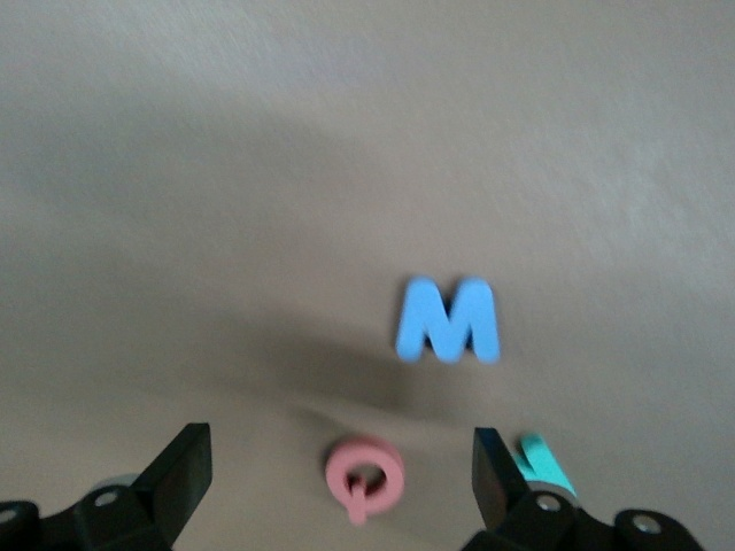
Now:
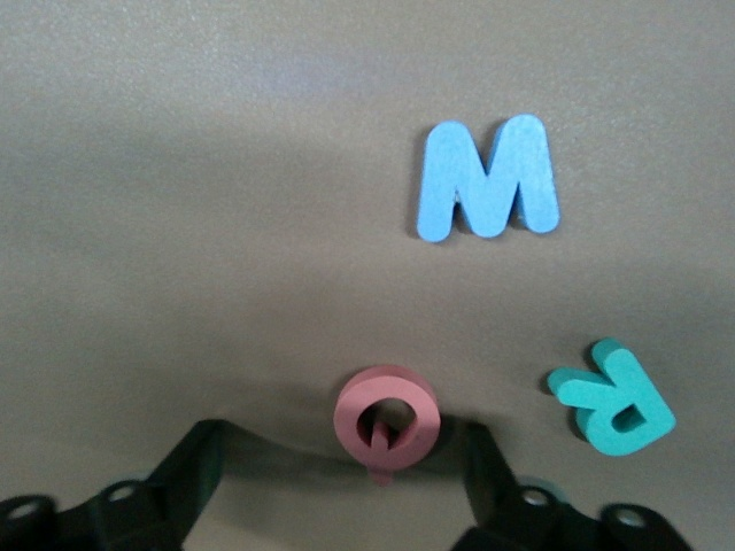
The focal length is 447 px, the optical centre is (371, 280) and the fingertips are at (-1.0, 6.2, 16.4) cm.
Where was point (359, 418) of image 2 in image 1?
[345, 473]
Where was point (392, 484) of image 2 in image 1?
[366, 522]
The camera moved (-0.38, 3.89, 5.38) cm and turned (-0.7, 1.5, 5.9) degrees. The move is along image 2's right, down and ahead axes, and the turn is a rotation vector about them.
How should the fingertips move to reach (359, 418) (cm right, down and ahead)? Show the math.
Match in image 1: (345, 473)
Lens distortion: small
Without the rotation = (345, 473) rotated by (0.7, -1.5, -5.9) degrees = (353, 469)
Parallax in y = 469 − 418 = 51 px
Pixels from centre = 469 − 280 = 189 px
Depth = (focal length × move down − pixels from centre × move ahead) / parallax = (447 × 3.89 − 189 × 5.38) / 51 = (1738.83 − 1016.82) / 51 = 722.01 / 51 = 14.2 cm
Right of the camera = (x − centre x) × depth / focal length = (359 − 371) × 14.2 / 447 = -0.4 cm
Down from the camera = (y − centre y) × depth / focal length = (418 − 280) × 14.2 / 447 = 4.4 cm
From the fingertips = (right, down, depth) − fingertips = (-0.4, 4.4, 14.2) − (-1.0, 6.2, 16.4) = (0.6, -1.8, -2.2) cm
If I closed now, would that point be between the fingertips? no
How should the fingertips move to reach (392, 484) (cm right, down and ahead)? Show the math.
Match in image 1: (366, 522)
Lens distortion: small
Without the rotation = (366, 522) rotated by (0.7, -1.5, -5.9) degrees = (379, 515)
Parallax in y = 515 − 484 = 31 px
Pixels from centre = 515 − 280 = 235 px
Depth = (focal length × move down − pixels from centre × move ahead) / parallax = (447 × 3.89 − 235 × 5.38) / 31 = (1738.83 − 1264.3) / 31 = 474.53 / 31 = 15.3 cm
Right of the camera = (x − centre x) × depth / focal length = (392 − 371) × 15.3 / 447 = 0.7 cm
Down from the camera = (y − centre y) × depth / focal length = (484 − 280) × 15.3 / 447 = 7.0 cm
From the fingertips = (right, down, depth) − fingertips = (0.7, 7.0, 15.3) − (-1.0, 6.2, 16.4) = (1.7, 0.8, -1.1) cm
If I closed now, would that point be between the fingertips? yes
